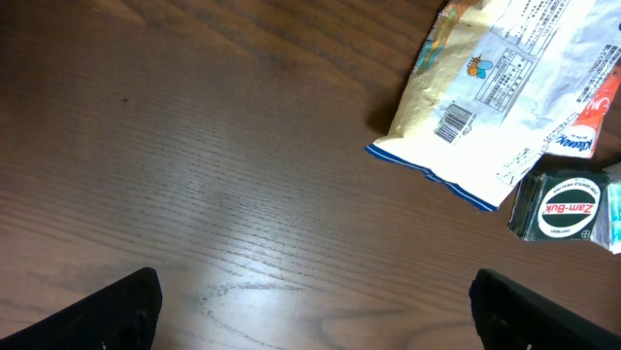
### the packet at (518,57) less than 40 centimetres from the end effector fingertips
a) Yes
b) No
a) Yes

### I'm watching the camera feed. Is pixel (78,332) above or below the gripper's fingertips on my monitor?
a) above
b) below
b) below

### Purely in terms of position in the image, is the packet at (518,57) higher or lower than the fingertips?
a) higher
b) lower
a) higher

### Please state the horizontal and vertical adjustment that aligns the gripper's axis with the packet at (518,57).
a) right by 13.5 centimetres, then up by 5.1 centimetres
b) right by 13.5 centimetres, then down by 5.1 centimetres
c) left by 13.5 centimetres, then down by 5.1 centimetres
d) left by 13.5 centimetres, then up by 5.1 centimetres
a) right by 13.5 centimetres, then up by 5.1 centimetres

